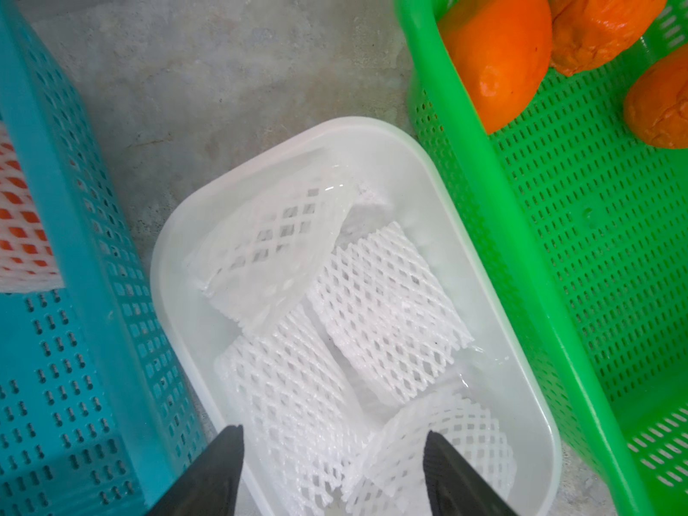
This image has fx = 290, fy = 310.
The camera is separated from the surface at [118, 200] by 195 mm.
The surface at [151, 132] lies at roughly 201 mm from the camera.
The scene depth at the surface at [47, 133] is 107 mm.
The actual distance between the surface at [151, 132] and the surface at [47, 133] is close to 103 mm.
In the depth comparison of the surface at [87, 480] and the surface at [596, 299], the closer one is the surface at [87, 480].
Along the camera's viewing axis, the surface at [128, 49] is 201 mm out.
